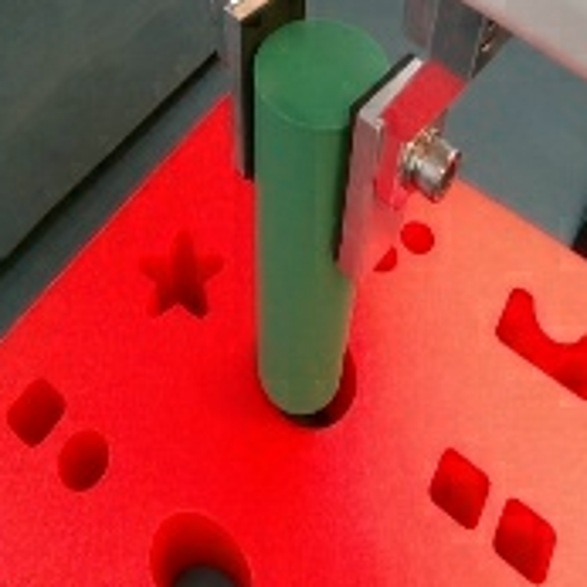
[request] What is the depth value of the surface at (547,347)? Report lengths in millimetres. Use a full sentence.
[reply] Along the camera's viewing axis, the surface at (547,347) is 227 mm out.
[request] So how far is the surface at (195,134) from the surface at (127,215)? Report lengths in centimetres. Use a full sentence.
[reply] The surface at (195,134) and the surface at (127,215) sit about 5.1 cm from each other.
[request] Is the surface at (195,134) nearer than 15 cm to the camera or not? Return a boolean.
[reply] False
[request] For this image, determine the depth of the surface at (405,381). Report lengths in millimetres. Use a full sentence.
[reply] The depth of the surface at (405,381) is 210 mm.
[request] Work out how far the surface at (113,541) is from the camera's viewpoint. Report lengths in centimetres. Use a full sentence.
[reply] The surface at (113,541) is at a depth of 17.5 cm.
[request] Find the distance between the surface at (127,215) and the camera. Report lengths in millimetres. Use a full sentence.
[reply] Along the camera's viewing axis, the surface at (127,215) is 241 mm out.
